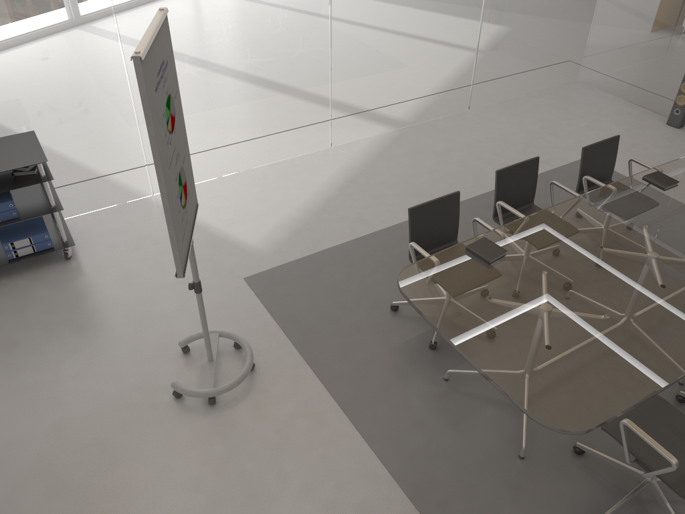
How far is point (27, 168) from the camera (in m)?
4.273
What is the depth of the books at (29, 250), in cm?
450.9
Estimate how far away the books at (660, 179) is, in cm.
419.9
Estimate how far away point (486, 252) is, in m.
3.505
